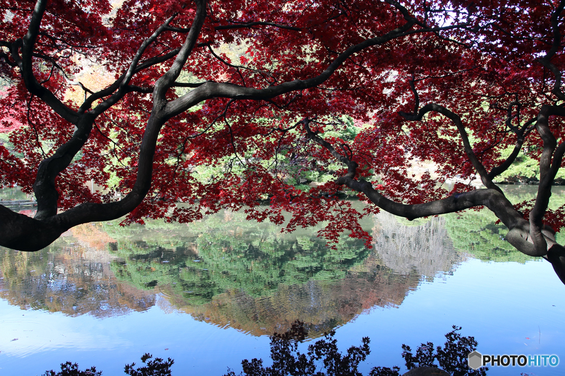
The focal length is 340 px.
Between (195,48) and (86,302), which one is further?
(86,302)

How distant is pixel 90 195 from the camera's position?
16.8ft

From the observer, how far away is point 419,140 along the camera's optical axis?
5867 millimetres

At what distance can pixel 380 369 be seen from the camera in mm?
3541

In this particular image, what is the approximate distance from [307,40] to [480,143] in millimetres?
3812

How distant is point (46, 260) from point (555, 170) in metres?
8.77

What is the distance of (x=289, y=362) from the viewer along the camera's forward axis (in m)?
3.58

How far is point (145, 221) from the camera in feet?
38.3

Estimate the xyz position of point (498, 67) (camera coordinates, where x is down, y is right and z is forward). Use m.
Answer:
(-1.38, 2.48, 3.90)

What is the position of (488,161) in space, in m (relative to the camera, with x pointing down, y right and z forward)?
(-0.48, 3.80, 6.28)

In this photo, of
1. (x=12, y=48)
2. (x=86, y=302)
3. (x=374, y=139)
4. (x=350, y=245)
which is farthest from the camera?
(x=350, y=245)

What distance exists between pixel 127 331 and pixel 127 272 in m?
2.33

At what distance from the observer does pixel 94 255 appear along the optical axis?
7.83 meters

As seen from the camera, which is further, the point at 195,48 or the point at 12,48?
the point at 195,48

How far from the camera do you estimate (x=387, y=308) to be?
527 centimetres

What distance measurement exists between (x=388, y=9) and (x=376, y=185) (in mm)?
6439

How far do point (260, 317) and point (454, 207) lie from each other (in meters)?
3.49

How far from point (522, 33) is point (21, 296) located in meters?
7.77

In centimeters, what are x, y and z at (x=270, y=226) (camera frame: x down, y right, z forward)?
(123, -38, 1091)

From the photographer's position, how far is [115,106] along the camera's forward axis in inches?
247

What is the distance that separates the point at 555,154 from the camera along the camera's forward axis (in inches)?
79.7

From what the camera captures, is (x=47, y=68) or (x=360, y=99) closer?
(x=360, y=99)

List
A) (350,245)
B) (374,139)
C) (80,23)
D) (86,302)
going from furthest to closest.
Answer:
(350,245) > (374,139) > (86,302) > (80,23)
